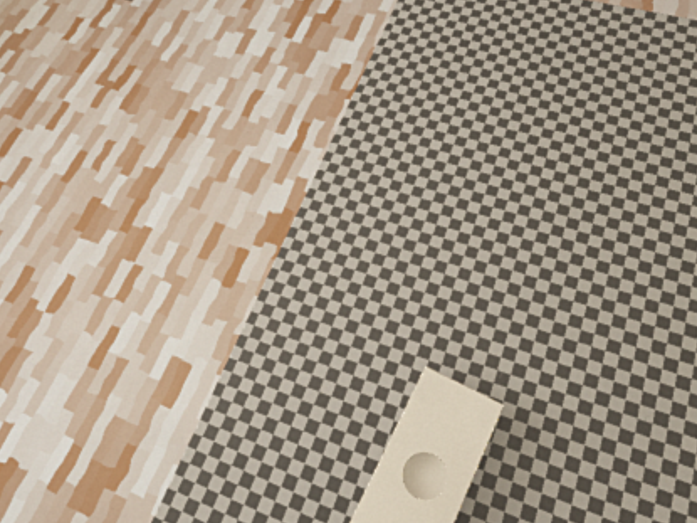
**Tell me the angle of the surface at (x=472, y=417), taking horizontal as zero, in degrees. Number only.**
0

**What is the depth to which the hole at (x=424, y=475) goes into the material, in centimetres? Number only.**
0.6

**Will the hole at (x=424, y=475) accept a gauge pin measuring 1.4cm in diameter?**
Yes.

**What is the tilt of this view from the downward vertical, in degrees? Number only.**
24

